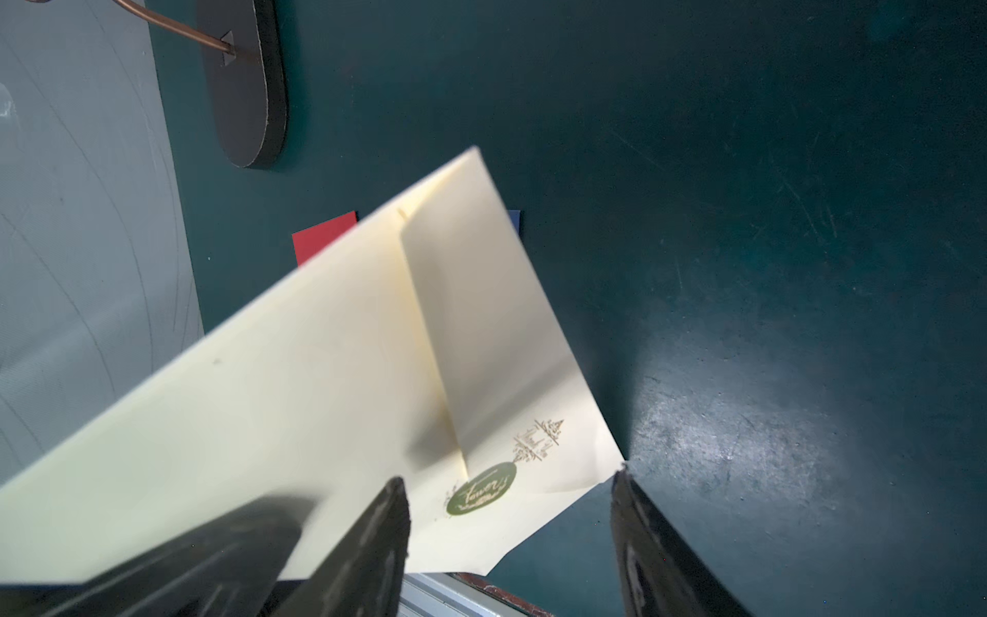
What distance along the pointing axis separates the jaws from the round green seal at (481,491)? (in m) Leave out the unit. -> 0.030
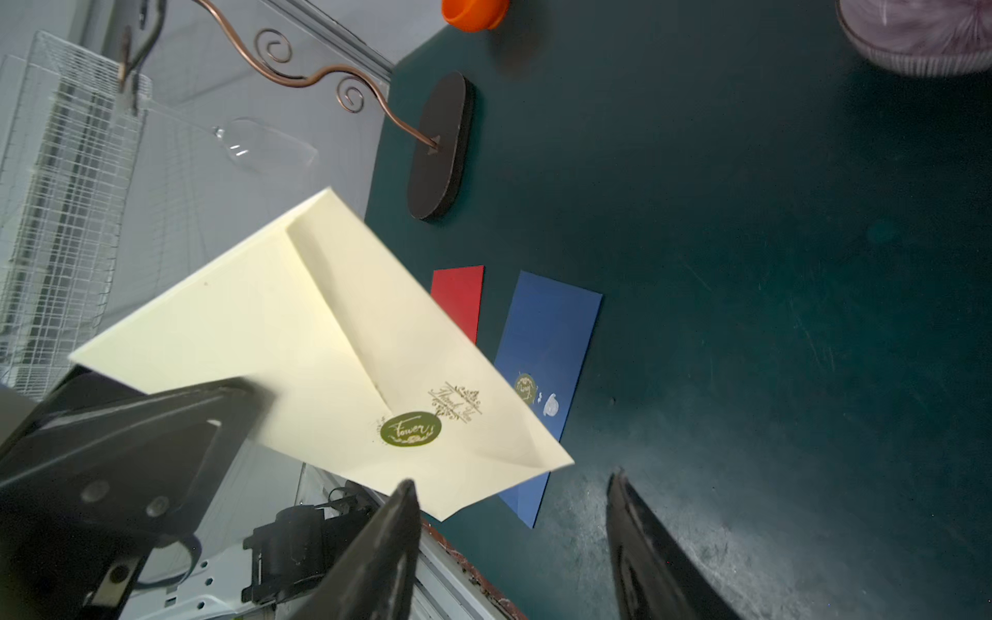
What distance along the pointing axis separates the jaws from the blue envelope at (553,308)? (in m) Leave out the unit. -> 0.257
